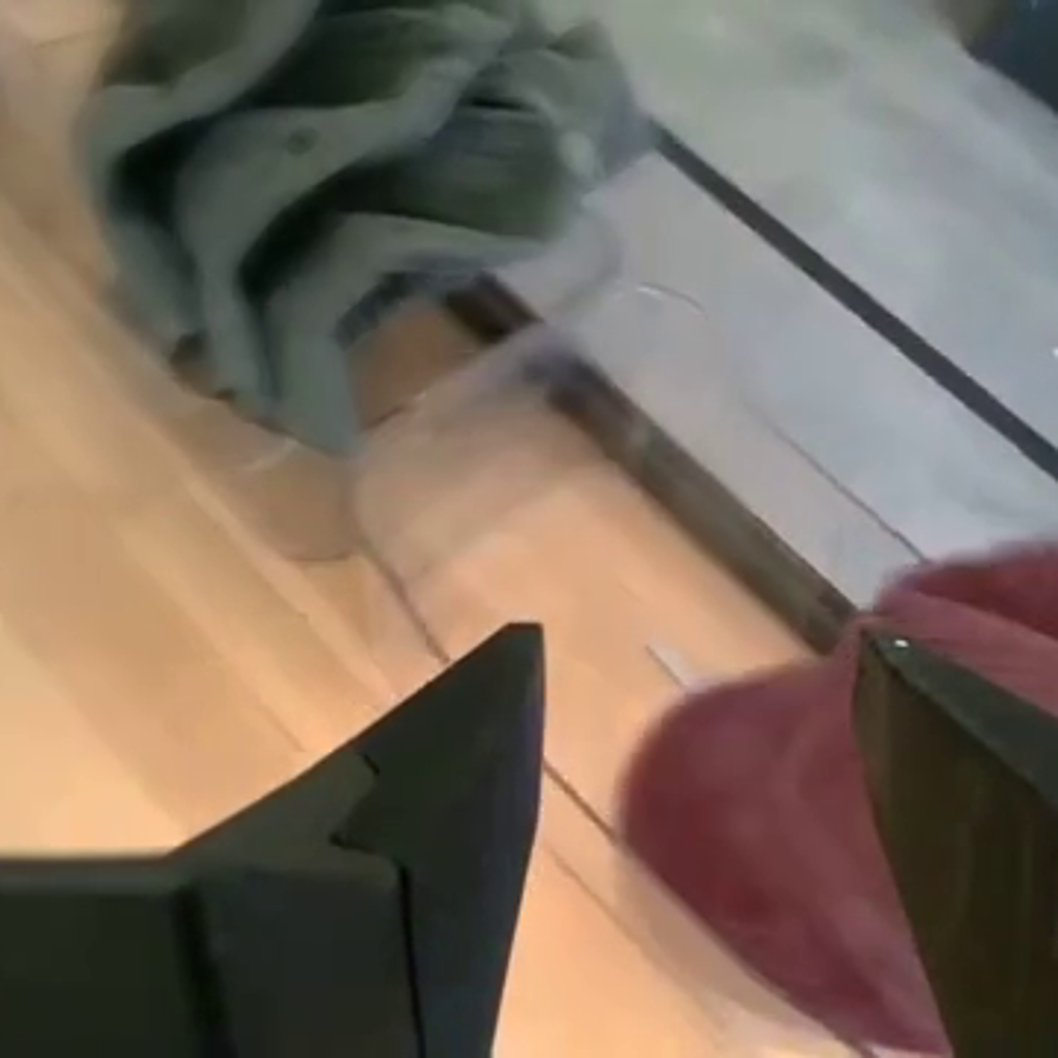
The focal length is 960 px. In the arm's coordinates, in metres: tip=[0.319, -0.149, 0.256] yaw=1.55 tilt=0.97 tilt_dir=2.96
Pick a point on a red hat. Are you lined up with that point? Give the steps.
Red hat: at (762, 809)
Going straight down, the gripper lands at: (454, 1005)
Gap right in the image ~ 0.084 m
Gap up in the image ~ 0.050 m
Image right, in the arm's axes = (cos(yaw), sin(yaw)) = (cos(1.55), sin(1.55)) = (0.021, 1.000)
Image up, in the arm's axes = (-sin(yaw), cos(yaw)) = (-1.000, 0.021)
Move = gap right * image right + gap up * image up = 0.084 * (0.021, 1.000) + 0.050 * (-1.000, 0.021) = (-0.048, 0.085) m
New position = tip + move = (0.319, -0.149) + (-0.048, 0.085) = (0.271, -0.064) m
Length of the move = sqrt((-0.048)**2 + 0.085**2) = 0.098 m
Lined up (within 0.02 m)? 0.098 >= 0.02, so no
